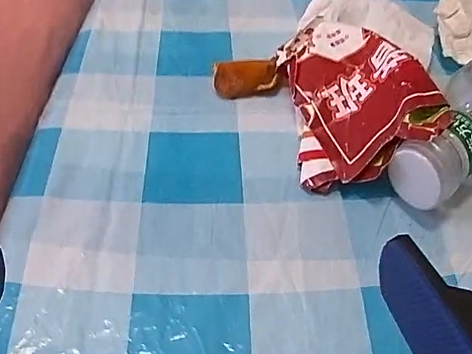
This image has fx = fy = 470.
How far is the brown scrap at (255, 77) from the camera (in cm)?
32.0
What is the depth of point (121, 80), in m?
0.33
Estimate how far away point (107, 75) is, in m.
0.33
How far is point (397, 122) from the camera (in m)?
0.23
